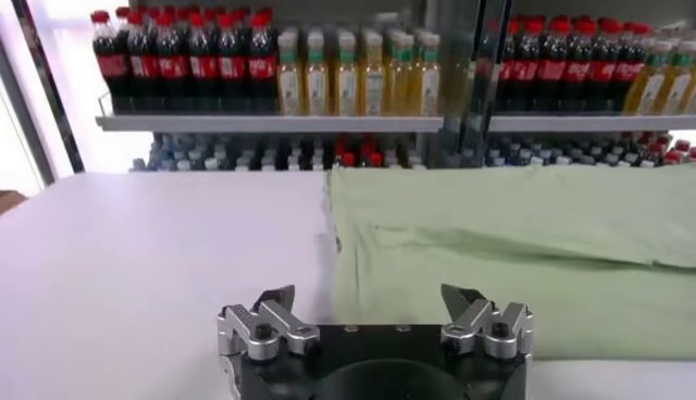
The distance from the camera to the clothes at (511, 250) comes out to 31.4 centimeters.
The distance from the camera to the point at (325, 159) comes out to 108.9 centimeters.
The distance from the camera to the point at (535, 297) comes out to 26.4 centimeters.
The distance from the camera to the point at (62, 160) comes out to 160.4 centimeters.
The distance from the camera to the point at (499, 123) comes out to 95.9 centimeters.
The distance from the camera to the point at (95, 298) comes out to 25.3 centimeters.
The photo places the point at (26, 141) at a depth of 152.4 centimeters.
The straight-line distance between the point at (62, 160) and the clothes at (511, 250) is 194.4 centimeters.
